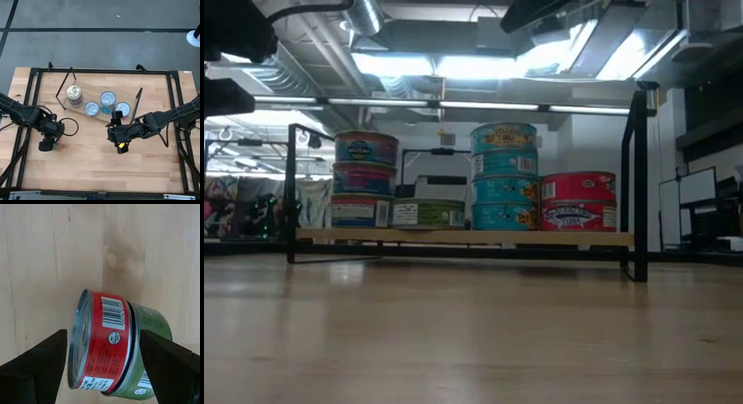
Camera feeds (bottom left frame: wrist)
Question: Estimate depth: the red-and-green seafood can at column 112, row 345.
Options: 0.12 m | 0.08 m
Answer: 0.12 m

